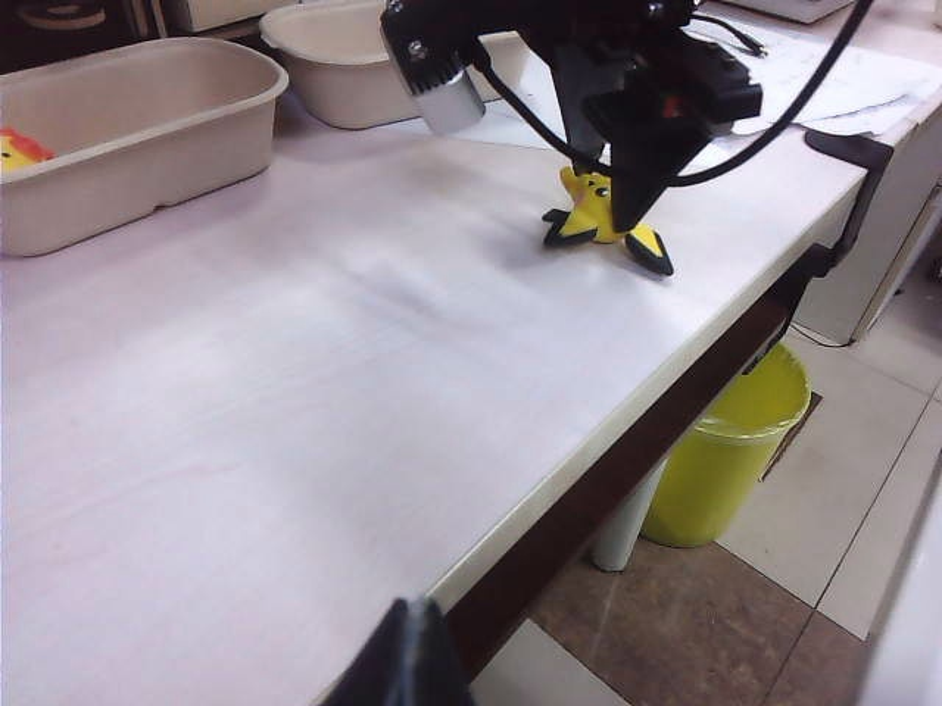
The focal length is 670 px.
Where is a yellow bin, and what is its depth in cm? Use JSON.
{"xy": [721, 456], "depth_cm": 90.5}
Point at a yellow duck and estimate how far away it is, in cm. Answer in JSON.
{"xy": [586, 224], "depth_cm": 33.7}
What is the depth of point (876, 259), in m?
1.316
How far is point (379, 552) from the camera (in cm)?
21.0
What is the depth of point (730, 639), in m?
0.934
